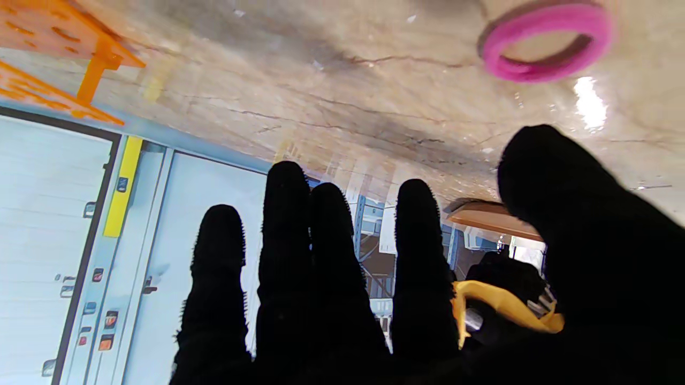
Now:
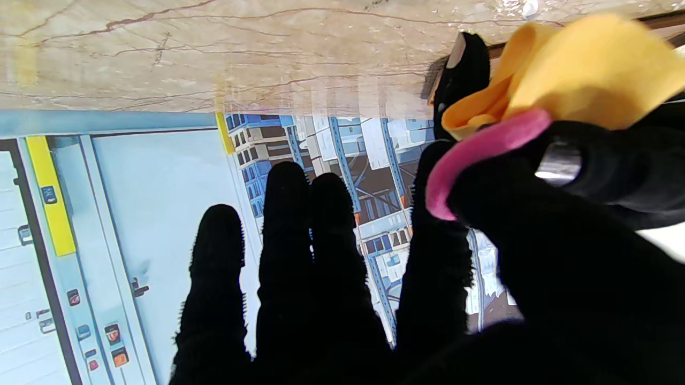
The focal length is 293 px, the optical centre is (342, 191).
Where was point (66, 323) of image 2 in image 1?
[81, 295]
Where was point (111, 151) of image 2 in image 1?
[183, 167]
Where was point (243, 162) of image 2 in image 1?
hidden
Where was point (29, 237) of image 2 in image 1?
[91, 212]
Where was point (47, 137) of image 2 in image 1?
[143, 140]
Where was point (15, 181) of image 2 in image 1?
[104, 165]
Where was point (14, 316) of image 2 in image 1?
[48, 273]
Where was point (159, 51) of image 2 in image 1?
[266, 129]
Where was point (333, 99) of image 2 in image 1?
[370, 189]
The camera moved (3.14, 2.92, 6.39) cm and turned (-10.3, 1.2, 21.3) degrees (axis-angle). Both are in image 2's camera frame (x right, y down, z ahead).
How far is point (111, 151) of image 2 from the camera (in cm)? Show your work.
Match in image 1: (183, 167)
Lens distortion: small
With the camera's turn undone = (183, 167) rotated by (10.3, -1.2, -21.3) degrees = (165, 176)
Disparity in x = 165 - 111 = 54 px
Pixels from centre = 165 - 342 = -177 px
Depth = (focal length * move right - pixels from centre * move ahead) / disparity = (293 * 3.14 - (-177) * 6.39) / 54 = (920.02 - (-1131.03)) / 54 = 2051.05 / 54 = 38.0 cm
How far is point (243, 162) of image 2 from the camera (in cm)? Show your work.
Match in image 1: hidden, so can't triangulate
Depth by eye: about 47.1 cm
